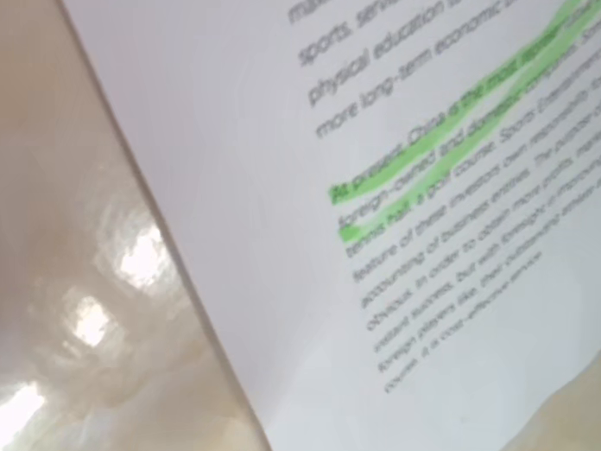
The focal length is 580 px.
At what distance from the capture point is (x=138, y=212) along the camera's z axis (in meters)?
0.089

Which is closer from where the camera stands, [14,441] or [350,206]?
[14,441]

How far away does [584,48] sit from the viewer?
152 millimetres

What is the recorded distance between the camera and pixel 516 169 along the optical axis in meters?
0.150

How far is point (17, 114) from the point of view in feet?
0.242

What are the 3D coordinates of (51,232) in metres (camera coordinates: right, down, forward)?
(-0.037, 0.001, 0.080)

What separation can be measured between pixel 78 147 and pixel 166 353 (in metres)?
0.038

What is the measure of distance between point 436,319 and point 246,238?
0.063 m

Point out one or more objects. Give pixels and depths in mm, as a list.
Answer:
- loose sheet (485,146): 140 mm

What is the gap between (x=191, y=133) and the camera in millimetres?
92

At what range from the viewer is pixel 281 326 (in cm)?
11.5

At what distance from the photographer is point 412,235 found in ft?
0.435

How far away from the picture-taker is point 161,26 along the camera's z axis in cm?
8.4

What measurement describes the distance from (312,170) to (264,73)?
0.020 metres

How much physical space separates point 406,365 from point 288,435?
1.40 inches

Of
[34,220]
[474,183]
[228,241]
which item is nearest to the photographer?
[34,220]

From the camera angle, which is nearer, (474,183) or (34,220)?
(34,220)

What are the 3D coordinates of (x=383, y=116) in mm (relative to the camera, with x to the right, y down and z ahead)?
(14, -18, 118)
